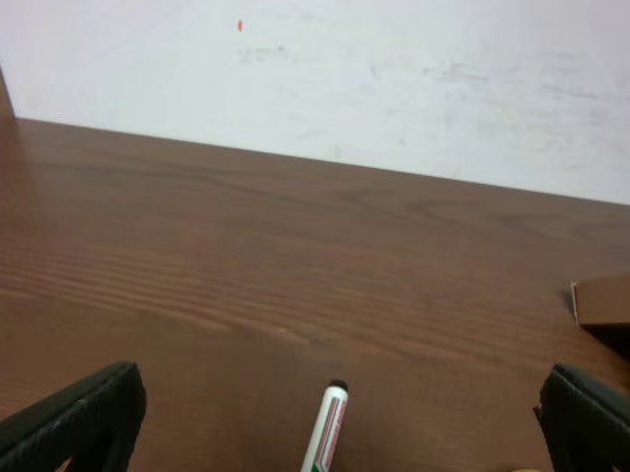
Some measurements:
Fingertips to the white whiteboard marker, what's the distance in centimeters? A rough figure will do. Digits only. 19
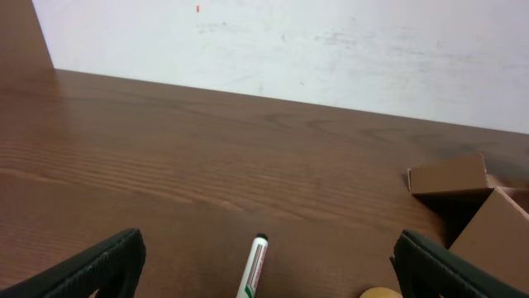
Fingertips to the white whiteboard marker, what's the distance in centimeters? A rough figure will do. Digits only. 18
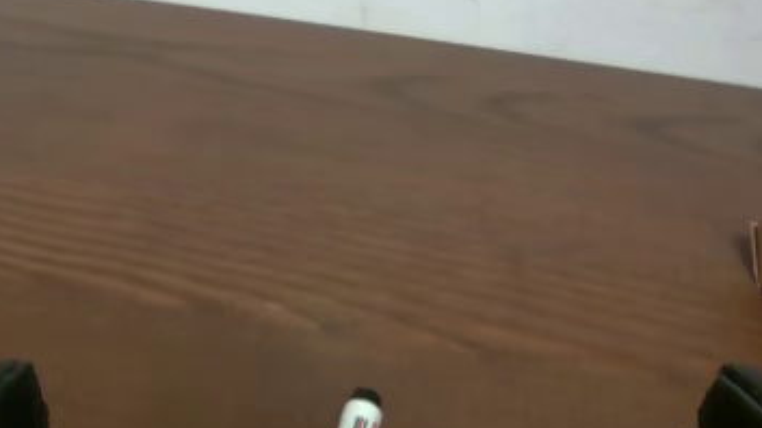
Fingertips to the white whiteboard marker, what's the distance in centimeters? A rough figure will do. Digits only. 19
